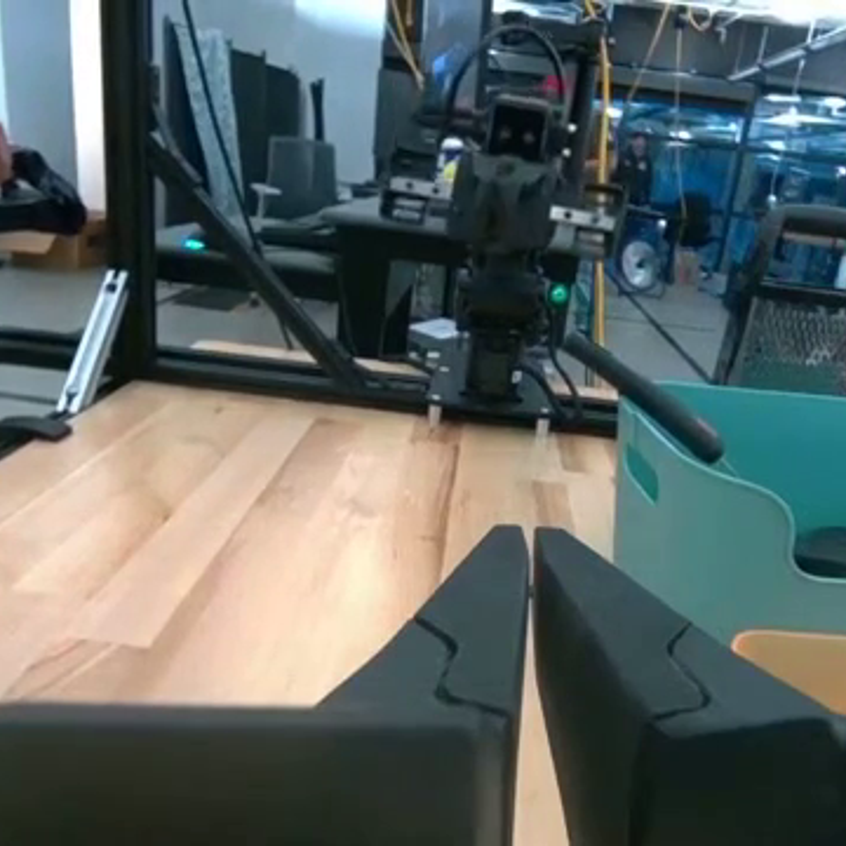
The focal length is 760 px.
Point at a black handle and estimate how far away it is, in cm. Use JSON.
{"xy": [656, 403], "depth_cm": 46.9}
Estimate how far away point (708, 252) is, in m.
5.792
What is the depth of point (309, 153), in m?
5.295
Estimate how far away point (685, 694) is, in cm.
6.1
